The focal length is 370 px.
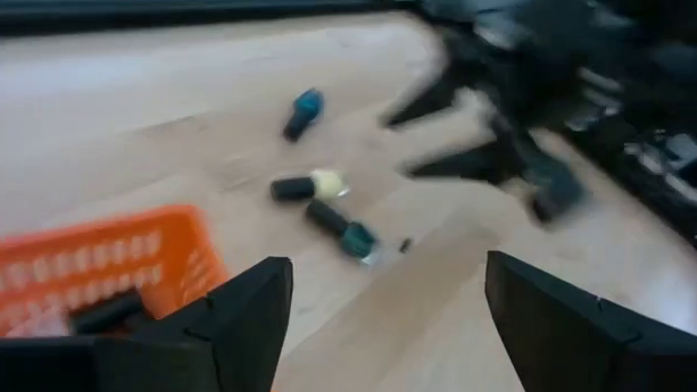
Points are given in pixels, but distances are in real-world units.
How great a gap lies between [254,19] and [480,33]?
262mm

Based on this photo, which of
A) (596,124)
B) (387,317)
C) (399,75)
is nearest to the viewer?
(387,317)

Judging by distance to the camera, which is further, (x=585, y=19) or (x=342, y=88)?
(x=342, y=88)

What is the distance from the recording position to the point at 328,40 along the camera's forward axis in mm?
445

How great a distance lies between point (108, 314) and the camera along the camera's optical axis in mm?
172

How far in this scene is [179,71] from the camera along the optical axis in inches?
12.52

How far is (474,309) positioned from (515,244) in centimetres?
9.6

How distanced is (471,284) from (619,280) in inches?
7.51

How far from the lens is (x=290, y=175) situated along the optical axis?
0.29 metres

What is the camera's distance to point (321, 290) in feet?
0.78

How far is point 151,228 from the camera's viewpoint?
0.17 metres

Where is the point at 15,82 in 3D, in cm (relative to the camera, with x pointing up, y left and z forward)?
(7.7, 22.7, 25.3)

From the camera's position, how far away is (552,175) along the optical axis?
220 mm

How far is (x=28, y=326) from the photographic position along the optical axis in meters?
0.16

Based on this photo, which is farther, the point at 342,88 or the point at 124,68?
the point at 342,88

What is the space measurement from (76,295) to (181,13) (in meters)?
0.28

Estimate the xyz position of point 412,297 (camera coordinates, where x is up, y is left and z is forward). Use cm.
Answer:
(-7.2, -4.5, 26.0)
